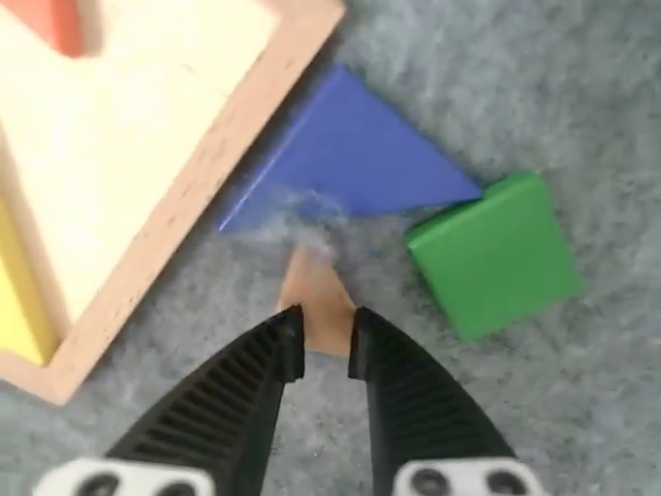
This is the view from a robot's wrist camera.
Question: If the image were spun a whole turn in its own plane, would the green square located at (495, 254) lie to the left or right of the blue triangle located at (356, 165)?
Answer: right

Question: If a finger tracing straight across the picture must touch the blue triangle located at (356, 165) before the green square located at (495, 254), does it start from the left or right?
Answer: left

